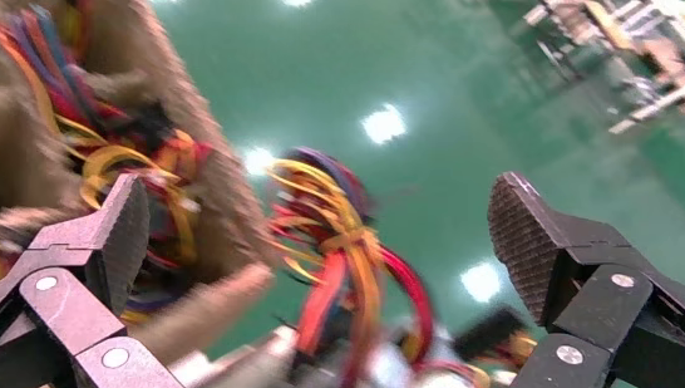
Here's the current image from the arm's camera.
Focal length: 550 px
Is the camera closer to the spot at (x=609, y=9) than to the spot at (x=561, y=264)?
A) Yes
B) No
B
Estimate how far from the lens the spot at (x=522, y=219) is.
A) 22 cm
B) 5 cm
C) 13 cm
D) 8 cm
C
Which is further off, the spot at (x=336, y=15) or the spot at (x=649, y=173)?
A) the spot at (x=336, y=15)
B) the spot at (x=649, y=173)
B
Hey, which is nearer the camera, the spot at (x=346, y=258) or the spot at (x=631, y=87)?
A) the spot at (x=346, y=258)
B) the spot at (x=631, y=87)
A
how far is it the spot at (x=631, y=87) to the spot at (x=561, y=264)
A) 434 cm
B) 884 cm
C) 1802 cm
A
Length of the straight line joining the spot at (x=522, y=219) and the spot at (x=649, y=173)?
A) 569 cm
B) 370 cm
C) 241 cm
B
